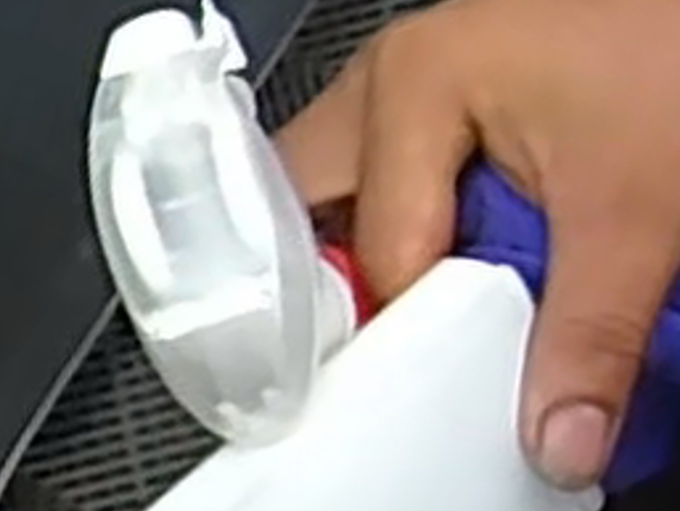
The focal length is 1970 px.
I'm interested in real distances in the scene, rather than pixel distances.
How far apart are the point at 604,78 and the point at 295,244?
81 mm

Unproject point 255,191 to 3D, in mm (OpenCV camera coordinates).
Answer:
(-16, -12, 379)

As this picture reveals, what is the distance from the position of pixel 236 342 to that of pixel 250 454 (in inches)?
0.95

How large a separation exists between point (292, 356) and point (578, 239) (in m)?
0.070

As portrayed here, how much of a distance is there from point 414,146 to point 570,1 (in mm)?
47

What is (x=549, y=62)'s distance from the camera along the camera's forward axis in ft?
1.351

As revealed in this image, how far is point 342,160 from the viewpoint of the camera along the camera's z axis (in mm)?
439

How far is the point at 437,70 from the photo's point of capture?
40.9 cm

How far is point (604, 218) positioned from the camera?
0.404m

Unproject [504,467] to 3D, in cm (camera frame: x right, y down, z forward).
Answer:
(3.3, 4.2, 40.0)

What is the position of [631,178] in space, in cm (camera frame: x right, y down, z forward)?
(5.9, -1.6, 40.5)

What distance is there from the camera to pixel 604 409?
15.87 inches

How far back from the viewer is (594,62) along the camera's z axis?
413mm

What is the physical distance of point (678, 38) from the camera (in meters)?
0.419

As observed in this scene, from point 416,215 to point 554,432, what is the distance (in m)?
0.053

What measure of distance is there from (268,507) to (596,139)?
105 millimetres

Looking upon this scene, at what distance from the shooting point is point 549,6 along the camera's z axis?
0.420 metres

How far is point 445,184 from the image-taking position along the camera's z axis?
413mm
